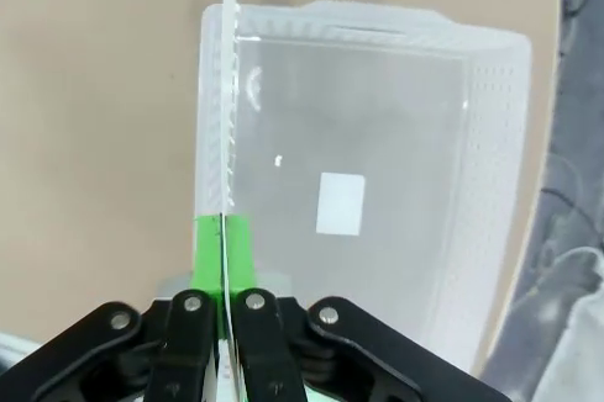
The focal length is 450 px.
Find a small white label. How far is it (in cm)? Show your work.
Location: (339, 202)
Edge pixels: (318, 202), (362, 206)
Span in the image = √((362 - 318)² + (206 - 202)²) = 44 px
True span ≈ 3.6 cm
Depth = focal length × true span / span in the image = 450 × 3.6 / 44 = 36.8 cm
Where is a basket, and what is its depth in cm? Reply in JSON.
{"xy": [487, 144], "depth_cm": 30.1}
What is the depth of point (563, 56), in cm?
116.3
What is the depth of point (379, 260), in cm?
35.5
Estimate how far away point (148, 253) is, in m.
0.363
